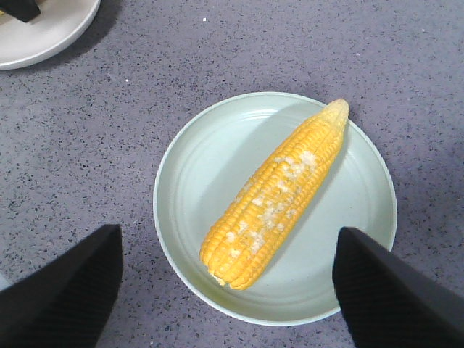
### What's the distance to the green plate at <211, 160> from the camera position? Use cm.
About 31.7 cm

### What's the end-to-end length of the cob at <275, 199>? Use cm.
About 17.7 cm

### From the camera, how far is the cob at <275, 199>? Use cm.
About 25.7 cm

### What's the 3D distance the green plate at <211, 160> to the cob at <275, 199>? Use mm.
About 83 mm

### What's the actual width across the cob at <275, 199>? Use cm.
About 4.5 cm

